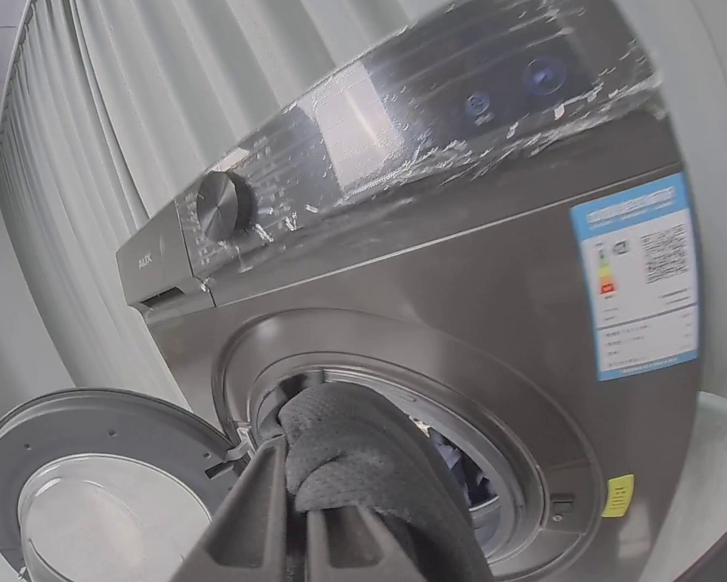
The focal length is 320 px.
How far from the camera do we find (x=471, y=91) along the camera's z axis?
5.84 inches

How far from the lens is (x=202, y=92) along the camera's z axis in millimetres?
784

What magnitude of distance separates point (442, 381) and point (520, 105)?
188 millimetres

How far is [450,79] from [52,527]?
0.66 meters

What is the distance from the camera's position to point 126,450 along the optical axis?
0.32 meters

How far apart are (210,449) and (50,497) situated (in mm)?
247

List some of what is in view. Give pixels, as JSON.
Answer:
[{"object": "garment", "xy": [386, 490]}]

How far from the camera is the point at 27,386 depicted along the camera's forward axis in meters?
2.25

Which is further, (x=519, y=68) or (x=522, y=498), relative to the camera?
(x=522, y=498)

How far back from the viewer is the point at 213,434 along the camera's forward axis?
0.40 meters

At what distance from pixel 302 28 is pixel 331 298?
79.0 centimetres

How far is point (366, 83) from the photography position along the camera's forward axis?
0.564 ft

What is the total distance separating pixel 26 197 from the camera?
1700mm

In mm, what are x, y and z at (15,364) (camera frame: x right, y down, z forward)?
(-3645, 898, 2169)

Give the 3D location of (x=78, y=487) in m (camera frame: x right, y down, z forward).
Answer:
(-0.361, 0.278, 0.287)

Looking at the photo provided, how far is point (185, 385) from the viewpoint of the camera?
0.43 metres

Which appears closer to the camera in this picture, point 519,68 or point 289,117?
point 519,68
